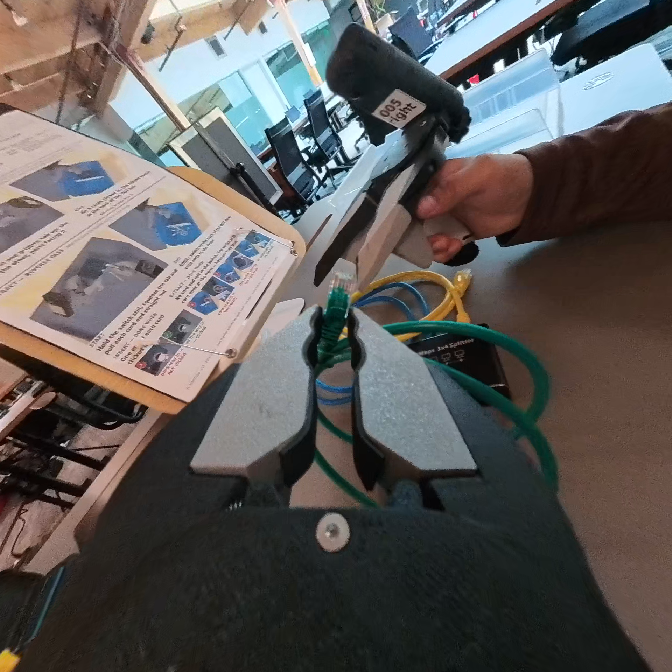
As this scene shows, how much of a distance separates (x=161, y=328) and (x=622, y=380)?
0.402m

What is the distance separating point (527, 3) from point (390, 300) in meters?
1.911

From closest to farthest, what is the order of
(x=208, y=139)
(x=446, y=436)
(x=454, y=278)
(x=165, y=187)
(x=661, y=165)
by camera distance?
(x=446, y=436), (x=661, y=165), (x=454, y=278), (x=165, y=187), (x=208, y=139)

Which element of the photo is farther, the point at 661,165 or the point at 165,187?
the point at 165,187

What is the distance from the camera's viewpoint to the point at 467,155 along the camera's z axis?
0.432m

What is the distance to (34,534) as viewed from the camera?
215.0 cm

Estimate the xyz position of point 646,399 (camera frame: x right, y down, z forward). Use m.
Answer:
(0.191, 0.039, 0.174)

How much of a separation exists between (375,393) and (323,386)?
0.776 feet

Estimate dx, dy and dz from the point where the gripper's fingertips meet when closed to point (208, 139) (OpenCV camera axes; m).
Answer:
(-0.389, -0.582, 0.705)

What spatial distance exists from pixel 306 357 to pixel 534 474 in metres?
0.070

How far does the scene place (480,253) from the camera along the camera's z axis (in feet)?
1.107

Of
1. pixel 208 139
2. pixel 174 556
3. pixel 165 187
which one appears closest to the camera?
pixel 174 556

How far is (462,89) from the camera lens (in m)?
1.388

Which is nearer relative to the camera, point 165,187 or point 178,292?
point 178,292

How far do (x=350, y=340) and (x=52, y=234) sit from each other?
38.5cm

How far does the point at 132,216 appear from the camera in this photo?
1.165ft

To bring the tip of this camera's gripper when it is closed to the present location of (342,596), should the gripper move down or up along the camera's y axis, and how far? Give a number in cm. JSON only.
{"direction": "down", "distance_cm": 5.5}

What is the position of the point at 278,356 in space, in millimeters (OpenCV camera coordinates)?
(-20, 7, 97)

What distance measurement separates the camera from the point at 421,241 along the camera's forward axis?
0.731ft

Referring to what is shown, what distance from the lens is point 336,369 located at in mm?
345

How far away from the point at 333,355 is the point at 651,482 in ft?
0.601

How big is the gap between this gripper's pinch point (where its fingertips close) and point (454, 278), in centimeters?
21.9

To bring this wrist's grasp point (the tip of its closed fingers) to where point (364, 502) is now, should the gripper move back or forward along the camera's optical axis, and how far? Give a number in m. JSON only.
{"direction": "forward", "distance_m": 0.061}

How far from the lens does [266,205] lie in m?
0.960

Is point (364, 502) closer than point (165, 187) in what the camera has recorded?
Yes

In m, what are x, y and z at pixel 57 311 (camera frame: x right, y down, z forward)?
(-0.271, -0.024, 0.275)

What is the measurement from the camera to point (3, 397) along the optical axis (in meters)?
2.510
